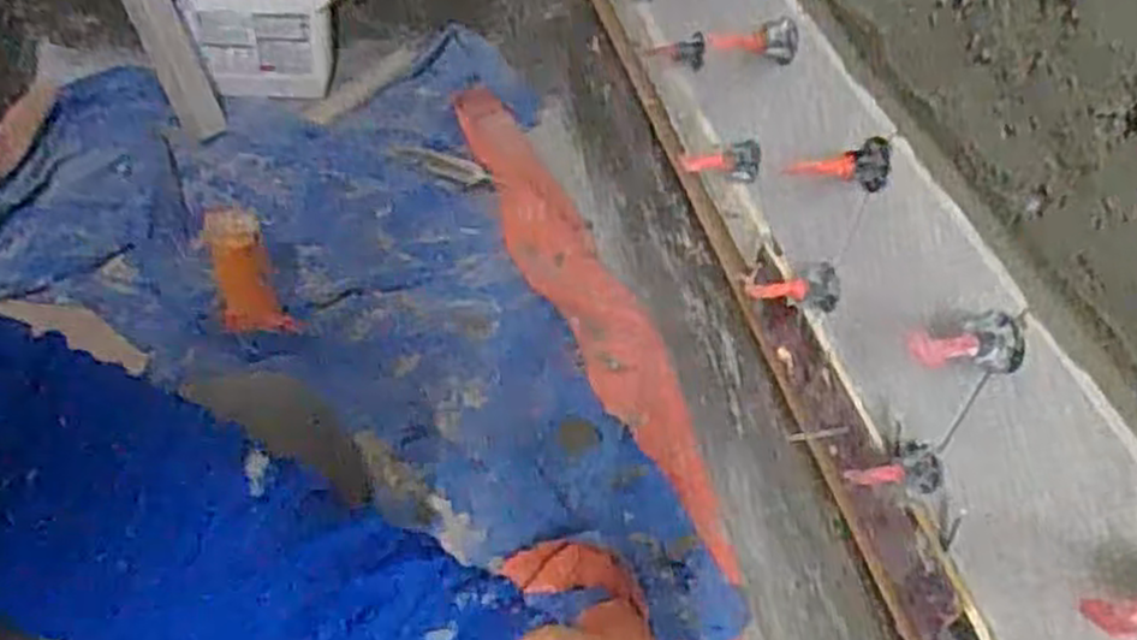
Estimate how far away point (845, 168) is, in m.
0.568
